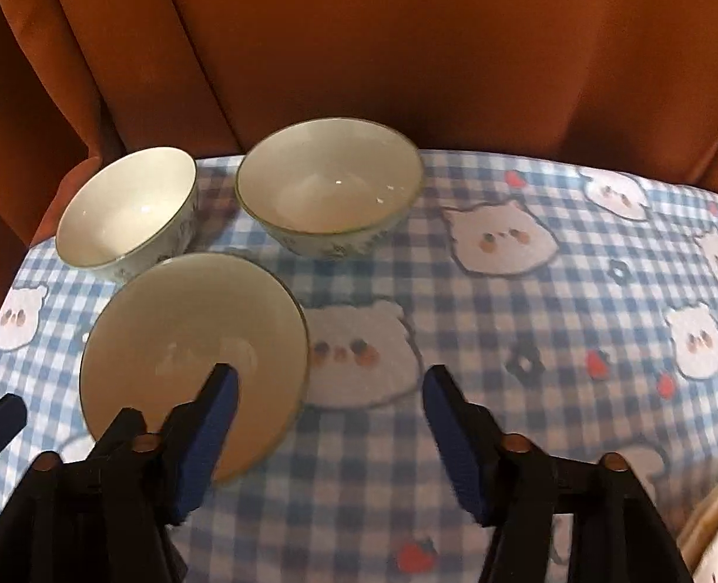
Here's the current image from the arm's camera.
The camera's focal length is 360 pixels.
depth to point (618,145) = 31.3cm
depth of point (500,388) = 22.1cm
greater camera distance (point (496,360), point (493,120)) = point (493,120)
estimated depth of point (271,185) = 25.2cm
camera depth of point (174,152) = 24.9cm
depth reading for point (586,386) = 21.8cm
